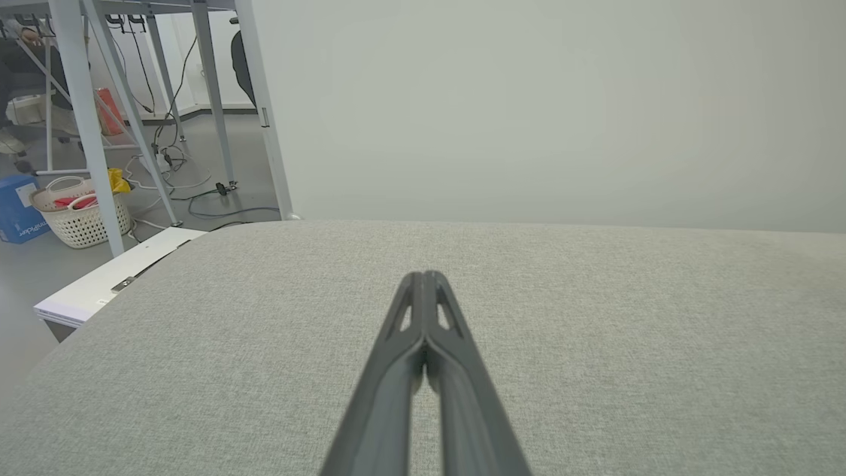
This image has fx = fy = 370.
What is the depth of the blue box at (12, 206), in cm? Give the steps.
Actual size ≈ 23.0 cm
Endpoints: (2, 178), (24, 241)
Size in the image = √((24 − 2)² + (241 − 178)²) = 67 px
Depth = focal length × actual size / size in the image = 370 × 23.0 / 67 = 127.0 cm
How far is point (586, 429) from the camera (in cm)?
22.2
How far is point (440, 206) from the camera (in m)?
0.723
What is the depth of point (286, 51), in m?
0.611
